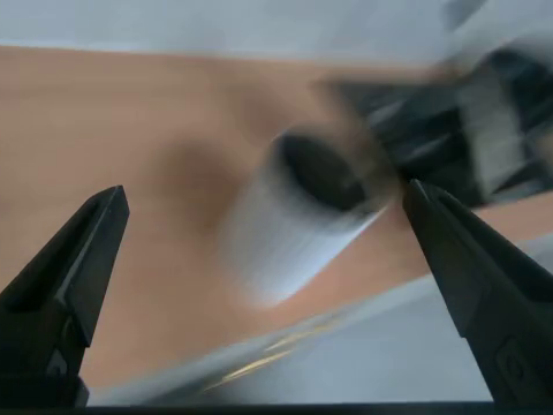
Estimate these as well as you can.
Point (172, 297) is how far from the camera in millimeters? 482
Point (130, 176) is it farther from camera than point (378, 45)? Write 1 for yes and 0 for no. 0
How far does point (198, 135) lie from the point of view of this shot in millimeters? 662
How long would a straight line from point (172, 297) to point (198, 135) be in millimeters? 307
